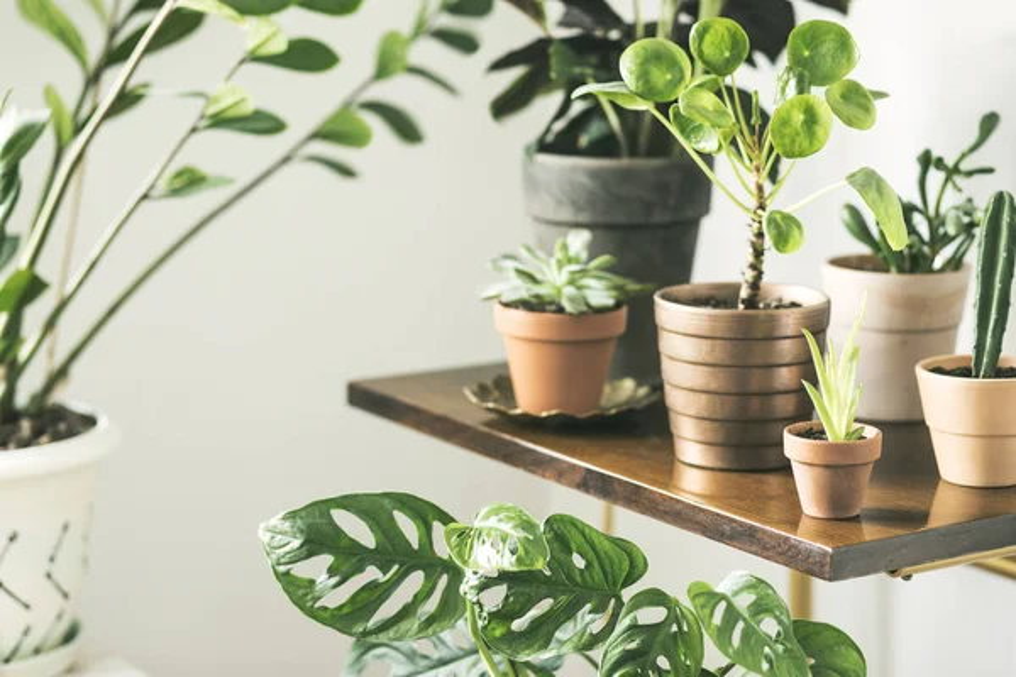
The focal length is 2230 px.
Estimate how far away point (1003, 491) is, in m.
1.478
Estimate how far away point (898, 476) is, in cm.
152.3
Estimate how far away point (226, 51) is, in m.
2.102
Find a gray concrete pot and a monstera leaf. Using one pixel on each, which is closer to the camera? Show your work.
Gray concrete pot: pixel (623, 227), depth ~ 175.4 cm
Monstera leaf: pixel (366, 561), depth ~ 151.0 cm
Compare the depths: 151.0 < 175.4
Closer: monstera leaf
